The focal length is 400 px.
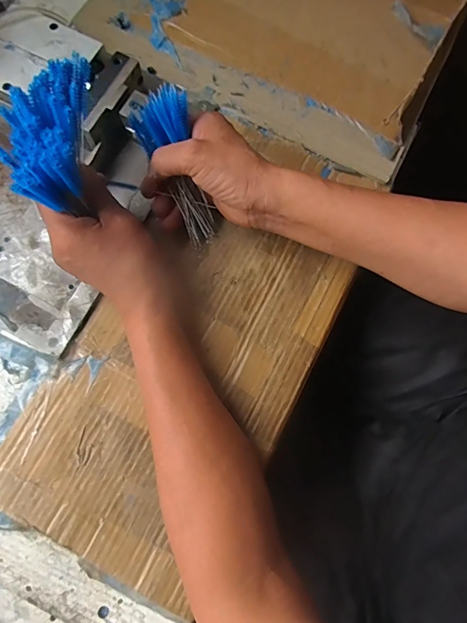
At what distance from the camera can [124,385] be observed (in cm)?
37.9

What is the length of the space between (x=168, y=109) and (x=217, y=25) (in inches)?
8.98

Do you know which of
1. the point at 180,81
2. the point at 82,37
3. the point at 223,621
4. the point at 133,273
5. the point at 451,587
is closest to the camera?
the point at 451,587

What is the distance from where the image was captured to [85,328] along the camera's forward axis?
1.271ft

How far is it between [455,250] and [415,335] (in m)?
0.199

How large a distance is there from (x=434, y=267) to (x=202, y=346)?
0.685ft

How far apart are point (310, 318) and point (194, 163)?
0.594ft

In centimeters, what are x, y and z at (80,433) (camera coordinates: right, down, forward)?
(-13.9, 11.0, 36.5)

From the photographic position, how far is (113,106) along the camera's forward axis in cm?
39.4

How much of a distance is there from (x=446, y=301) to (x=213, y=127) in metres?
0.239

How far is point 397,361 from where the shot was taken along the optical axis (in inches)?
18.85

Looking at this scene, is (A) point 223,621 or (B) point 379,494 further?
(B) point 379,494

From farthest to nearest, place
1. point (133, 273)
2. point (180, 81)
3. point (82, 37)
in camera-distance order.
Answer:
point (180, 81)
point (82, 37)
point (133, 273)

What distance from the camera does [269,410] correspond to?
37.4 cm

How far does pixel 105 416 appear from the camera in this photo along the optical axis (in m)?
0.370

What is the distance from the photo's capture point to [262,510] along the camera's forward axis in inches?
12.33

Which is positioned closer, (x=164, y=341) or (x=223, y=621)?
(x=223, y=621)

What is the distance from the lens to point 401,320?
47.6cm

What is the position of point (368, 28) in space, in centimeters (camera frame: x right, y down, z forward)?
(16.2, -33.8, 48.1)

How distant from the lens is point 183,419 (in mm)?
313

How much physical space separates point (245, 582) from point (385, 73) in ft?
1.722

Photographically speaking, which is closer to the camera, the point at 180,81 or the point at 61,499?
the point at 61,499

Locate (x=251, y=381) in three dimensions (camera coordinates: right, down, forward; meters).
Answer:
(0.017, 0.067, 0.381)
